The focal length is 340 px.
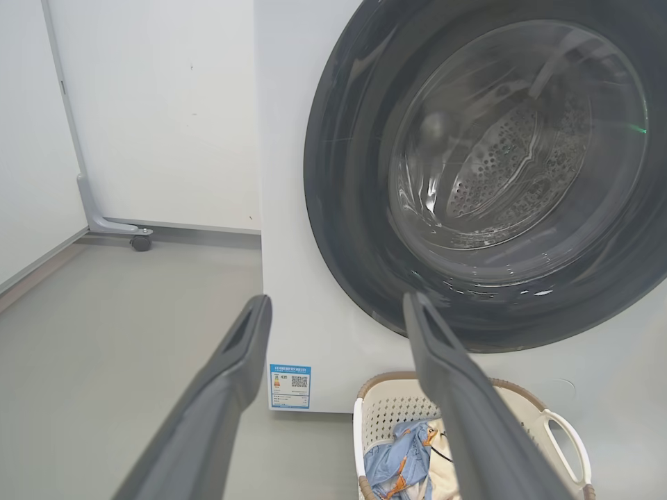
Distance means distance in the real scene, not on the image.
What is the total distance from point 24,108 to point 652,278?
111.7 centimetres

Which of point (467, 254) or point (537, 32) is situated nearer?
point (537, 32)

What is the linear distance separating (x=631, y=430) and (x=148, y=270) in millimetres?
1149

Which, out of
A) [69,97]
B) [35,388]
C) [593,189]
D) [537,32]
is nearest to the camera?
[537,32]

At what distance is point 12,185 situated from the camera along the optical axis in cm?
69.5

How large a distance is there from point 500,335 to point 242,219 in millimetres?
662

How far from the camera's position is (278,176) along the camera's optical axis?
15.51 inches

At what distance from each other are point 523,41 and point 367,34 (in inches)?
6.19

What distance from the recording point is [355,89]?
32.7 cm

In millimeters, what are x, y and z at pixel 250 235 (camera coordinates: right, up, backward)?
(-235, 40, -978)

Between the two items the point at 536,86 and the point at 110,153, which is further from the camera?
the point at 110,153

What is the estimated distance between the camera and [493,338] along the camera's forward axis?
46.3cm

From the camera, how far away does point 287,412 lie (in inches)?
24.24

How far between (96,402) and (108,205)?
1.736ft

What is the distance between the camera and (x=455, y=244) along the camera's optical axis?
1.584ft

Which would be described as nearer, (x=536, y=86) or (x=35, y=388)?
(x=536, y=86)

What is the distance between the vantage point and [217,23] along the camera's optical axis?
68.1 centimetres

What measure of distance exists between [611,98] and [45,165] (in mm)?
1035

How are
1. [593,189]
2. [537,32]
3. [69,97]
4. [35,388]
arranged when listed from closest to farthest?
[537,32] → [593,189] → [35,388] → [69,97]

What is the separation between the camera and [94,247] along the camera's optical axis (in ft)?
3.399

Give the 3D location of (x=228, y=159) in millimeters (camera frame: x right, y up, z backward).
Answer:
(-253, 217, -821)

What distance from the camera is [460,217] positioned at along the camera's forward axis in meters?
0.476

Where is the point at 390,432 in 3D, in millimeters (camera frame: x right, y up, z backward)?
(91, -294, -559)
